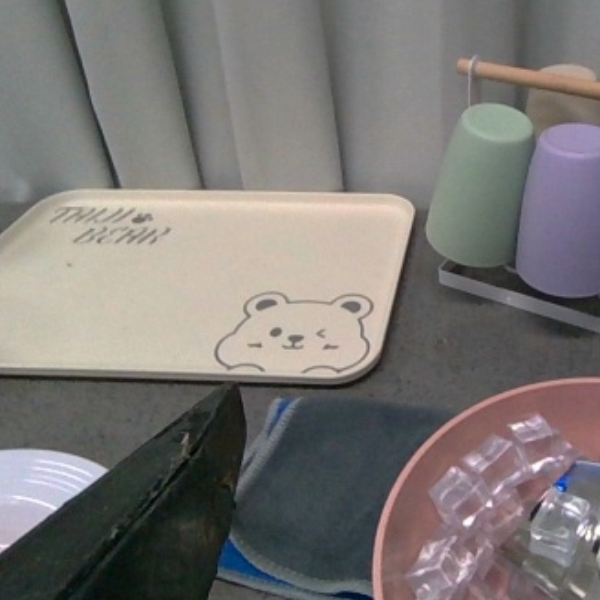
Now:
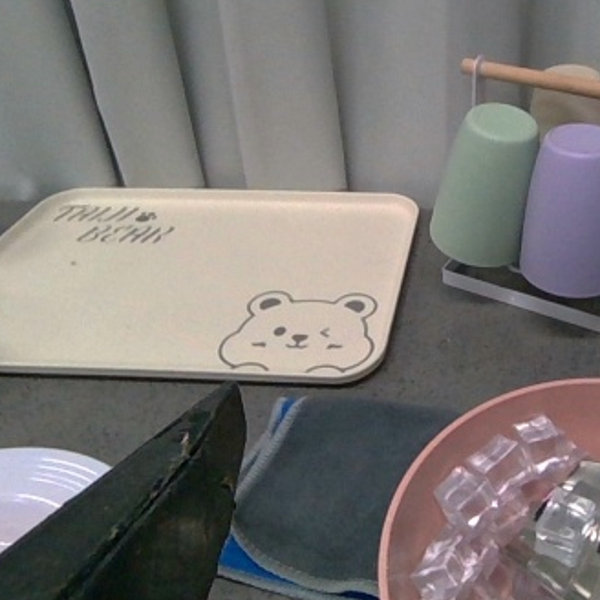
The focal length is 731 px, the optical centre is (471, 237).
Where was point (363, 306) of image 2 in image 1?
[359, 307]
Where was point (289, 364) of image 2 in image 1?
[285, 365]
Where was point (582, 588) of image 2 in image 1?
[577, 587]
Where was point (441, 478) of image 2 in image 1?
[436, 478]
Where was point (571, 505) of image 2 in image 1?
[566, 505]
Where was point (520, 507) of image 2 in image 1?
[515, 507]
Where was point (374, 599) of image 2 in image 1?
[368, 599]
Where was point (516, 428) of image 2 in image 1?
[511, 428]
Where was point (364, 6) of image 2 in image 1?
[360, 7]
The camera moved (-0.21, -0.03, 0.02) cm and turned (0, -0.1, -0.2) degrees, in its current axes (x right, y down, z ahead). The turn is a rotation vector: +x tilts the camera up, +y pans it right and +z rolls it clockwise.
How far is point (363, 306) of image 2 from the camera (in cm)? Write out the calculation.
Match in image 1: (359, 307)
Lens distortion: small
With the camera's turn undone = (359, 307) rotated by (0, 0.1, 0.2) degrees = (360, 307)
Shift in x = 360 - 363 = -3 px, too small to triangulate
Estimated depth ≈ 59.7 cm
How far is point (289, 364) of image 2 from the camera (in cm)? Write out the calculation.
Match in image 1: (285, 365)
Lens distortion: small
With the camera's turn undone = (285, 365) rotated by (0, 0.1, 0.2) degrees = (286, 364)
Shift in x = 286 - 289 = -3 px, too small to triangulate
Estimated depth ≈ 53.7 cm
